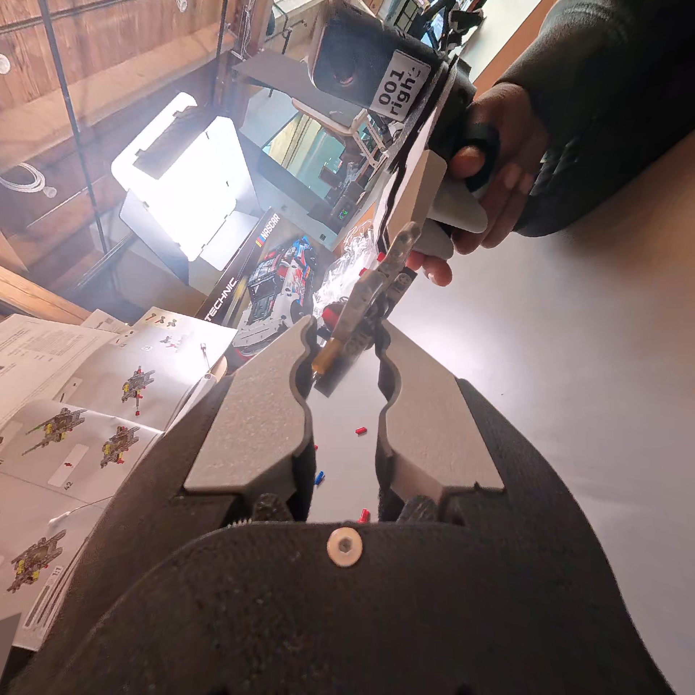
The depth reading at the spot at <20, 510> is 36.8 cm.
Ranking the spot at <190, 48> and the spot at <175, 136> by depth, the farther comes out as the spot at <190, 48>.
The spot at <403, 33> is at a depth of 19.5 cm.
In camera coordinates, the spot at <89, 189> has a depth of 321.1 cm.
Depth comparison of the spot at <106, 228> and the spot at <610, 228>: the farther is the spot at <106, 228>.
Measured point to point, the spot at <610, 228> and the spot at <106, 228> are 539.7 cm apart.
